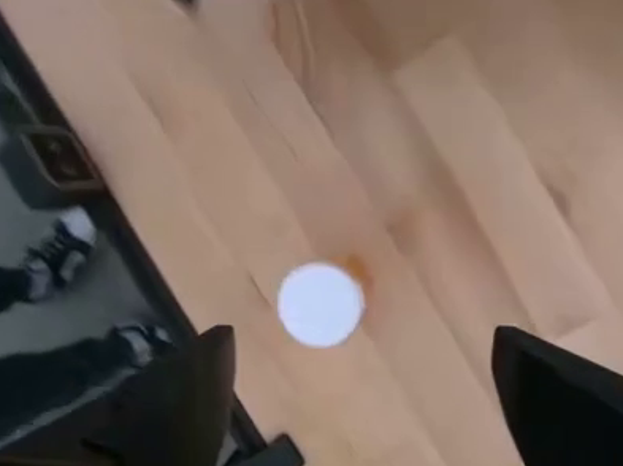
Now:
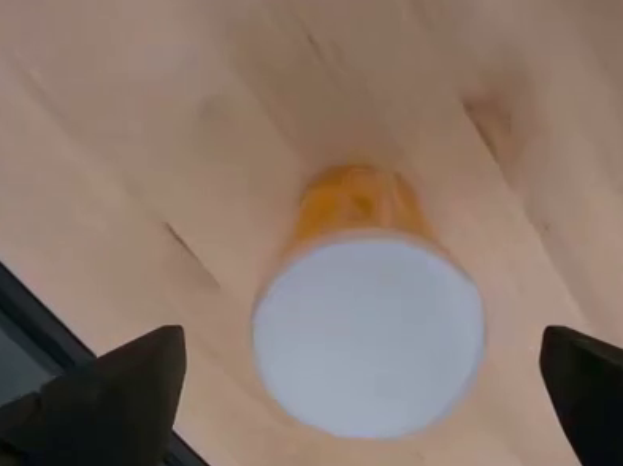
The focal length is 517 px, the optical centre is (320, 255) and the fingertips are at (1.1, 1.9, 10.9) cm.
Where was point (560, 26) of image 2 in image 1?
[427, 194]
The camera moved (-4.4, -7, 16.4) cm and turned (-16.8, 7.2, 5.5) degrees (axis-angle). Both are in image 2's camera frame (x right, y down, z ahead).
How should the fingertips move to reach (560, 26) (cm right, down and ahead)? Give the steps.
Match in image 1: (427, 194)
Lens distortion: small
Without the rotation = (427, 194) rotated by (16.8, -7.2, -5.5) degrees = (352, 25)
Disparity in x = 352 - 560 = -208 px
Pixels from centre = 352 - 320 = 32 px
Depth = (focal length × move right - pixels from centre × move ahead) / disparity = (517 × (-4.4) - 32 × 16.4) / (-208) = (-2274.8 - 524.8) / (-208) = -2799.6 / (-208) = 13.5 cm
Right of the camera = (x - centre x) × depth / focal length = (560 - 320) × 13.5 / 517 = 6.3 cm
Down from the camera = (y - centre y) × depth / focal length = (26 - 255) × 13.5 / 517 = -6.0 cm
From the fingertips = (right, down, depth) - fingertips = (6.3, -6.0, 13.5) - (1.1, 1.9, 10.9) = (5.2, -7.9, 2.6) cm
Between the fingers? no
